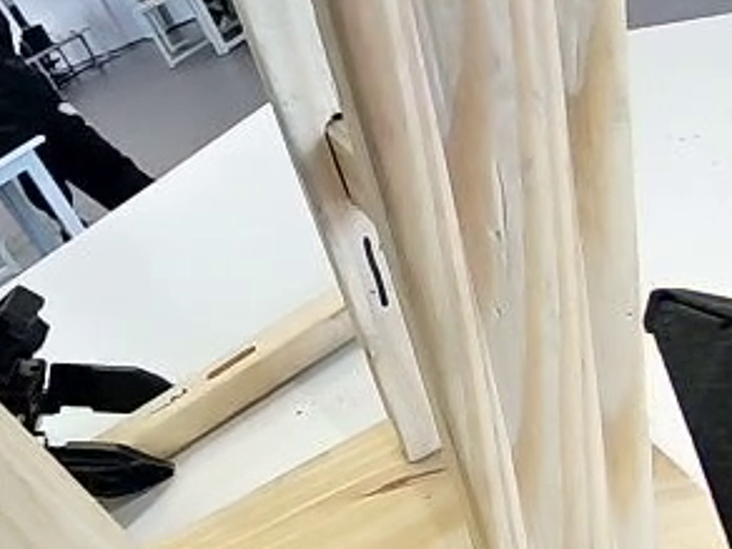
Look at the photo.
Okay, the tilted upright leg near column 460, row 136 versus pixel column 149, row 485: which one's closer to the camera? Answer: the tilted upright leg near column 460, row 136
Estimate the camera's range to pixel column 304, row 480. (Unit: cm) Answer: 31.1 cm
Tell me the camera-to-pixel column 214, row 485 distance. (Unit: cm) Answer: 35.0 cm
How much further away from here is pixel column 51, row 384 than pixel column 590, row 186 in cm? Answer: 26.6 cm
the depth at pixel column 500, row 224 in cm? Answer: 12.8 cm
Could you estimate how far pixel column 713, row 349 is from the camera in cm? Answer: 9.1 cm
